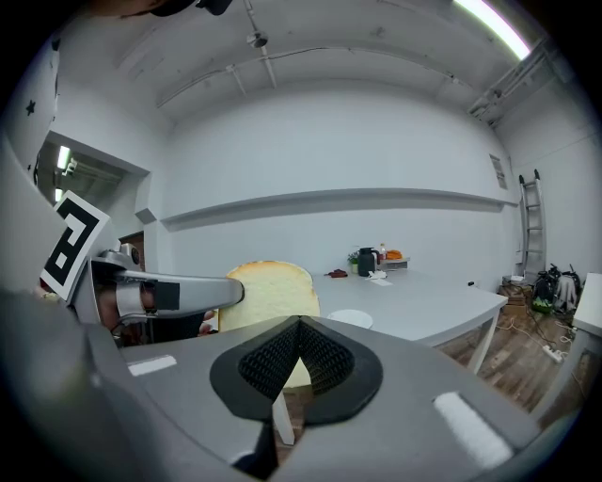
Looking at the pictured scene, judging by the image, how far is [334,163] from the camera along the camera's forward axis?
3.721 ft

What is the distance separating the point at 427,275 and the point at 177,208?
8.032 ft

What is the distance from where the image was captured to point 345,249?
4.057 feet

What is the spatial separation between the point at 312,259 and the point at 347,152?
1.026 metres

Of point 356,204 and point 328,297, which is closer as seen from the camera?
point 328,297

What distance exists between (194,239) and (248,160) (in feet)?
3.520

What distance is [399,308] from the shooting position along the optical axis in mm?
452

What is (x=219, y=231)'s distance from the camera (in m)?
1.377

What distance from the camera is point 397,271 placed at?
3.291 feet

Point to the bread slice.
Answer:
(269, 294)

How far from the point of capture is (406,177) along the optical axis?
1.053 m

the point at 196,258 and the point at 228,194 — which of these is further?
the point at 196,258

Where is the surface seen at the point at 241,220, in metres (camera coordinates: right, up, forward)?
(-0.603, 0.206, 1.350)

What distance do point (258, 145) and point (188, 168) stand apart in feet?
3.034

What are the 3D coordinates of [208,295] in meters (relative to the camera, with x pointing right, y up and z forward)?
(-0.076, -0.044, 0.099)

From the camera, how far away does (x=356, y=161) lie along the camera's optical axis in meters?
1.112

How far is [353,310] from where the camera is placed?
49.2 cm

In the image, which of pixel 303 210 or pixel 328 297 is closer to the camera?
pixel 328 297

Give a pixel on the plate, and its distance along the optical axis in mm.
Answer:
(350,318), 438 mm
